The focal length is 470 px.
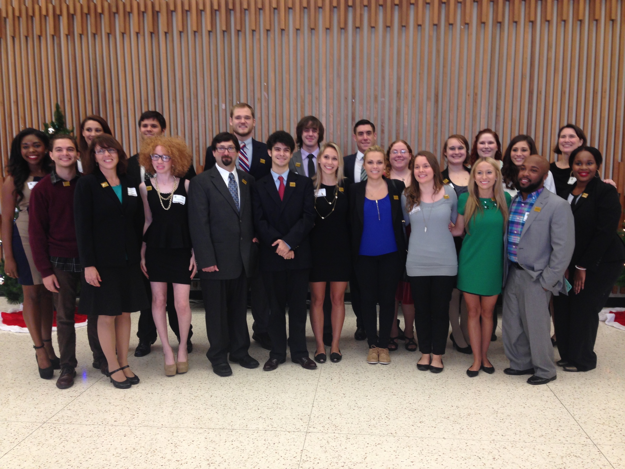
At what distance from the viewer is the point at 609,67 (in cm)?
501

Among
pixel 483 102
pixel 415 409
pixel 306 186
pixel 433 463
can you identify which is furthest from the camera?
pixel 483 102

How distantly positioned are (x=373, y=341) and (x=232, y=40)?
3.78 metres

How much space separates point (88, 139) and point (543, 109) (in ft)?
15.0

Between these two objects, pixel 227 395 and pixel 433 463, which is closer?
pixel 433 463

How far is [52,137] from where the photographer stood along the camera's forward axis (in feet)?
10.6

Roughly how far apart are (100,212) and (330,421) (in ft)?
6.35

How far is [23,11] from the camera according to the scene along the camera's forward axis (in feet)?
18.0

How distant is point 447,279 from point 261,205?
1.43 meters

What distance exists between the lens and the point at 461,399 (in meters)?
2.96

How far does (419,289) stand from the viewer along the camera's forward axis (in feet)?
11.1

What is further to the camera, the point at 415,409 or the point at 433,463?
the point at 415,409

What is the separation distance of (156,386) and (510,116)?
4.50m

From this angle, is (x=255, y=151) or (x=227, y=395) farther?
(x=255, y=151)

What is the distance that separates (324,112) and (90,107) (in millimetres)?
2799

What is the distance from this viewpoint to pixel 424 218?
132 inches

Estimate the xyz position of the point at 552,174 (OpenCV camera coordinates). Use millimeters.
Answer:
(1904, -473, 3707)

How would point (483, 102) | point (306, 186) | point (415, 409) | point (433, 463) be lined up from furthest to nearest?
1. point (483, 102)
2. point (306, 186)
3. point (415, 409)
4. point (433, 463)

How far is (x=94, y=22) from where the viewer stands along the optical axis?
5.42m

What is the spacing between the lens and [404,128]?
5316 millimetres

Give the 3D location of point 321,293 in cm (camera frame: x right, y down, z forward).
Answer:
(7, 45, 357)

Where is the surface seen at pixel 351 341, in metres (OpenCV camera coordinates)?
(0.35, 0.95, 4.16)

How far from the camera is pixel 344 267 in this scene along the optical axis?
3.51m
